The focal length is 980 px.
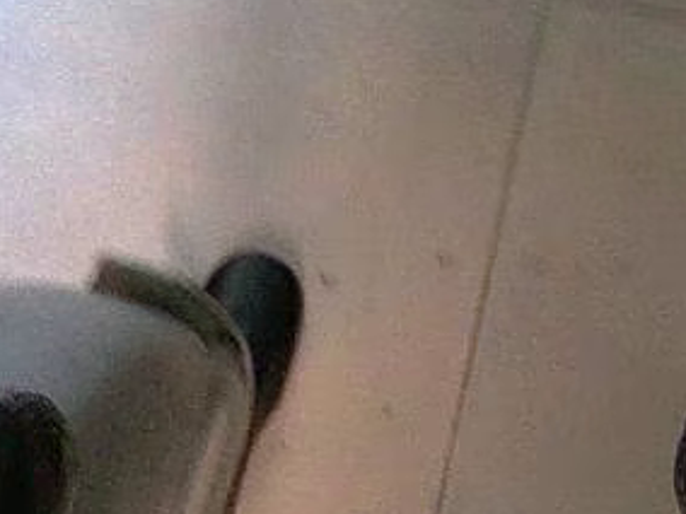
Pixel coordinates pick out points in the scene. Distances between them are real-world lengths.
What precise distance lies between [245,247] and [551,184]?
19.6 centimetres

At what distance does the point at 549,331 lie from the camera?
0.62 m

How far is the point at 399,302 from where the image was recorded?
617 millimetres

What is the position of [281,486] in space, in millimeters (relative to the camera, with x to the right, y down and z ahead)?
(-39, 148, 618)

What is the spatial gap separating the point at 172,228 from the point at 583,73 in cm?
27.3

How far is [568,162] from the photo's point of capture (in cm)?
61.9

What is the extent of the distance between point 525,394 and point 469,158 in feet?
0.50

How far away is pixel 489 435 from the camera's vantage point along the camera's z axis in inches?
24.36

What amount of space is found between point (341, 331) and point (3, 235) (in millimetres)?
223

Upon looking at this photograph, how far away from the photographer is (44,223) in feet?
2.01

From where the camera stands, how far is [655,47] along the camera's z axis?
621mm

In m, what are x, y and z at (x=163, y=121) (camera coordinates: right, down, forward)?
(-0.113, -0.084, 0.614)

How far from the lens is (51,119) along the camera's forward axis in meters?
0.61

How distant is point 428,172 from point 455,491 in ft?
0.67

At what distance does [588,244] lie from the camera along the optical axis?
24.37 inches

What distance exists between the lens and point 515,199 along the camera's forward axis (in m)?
0.62

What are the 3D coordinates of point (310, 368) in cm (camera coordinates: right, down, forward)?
(-2.1, 7.1, 61.7)

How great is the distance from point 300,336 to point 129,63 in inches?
7.95
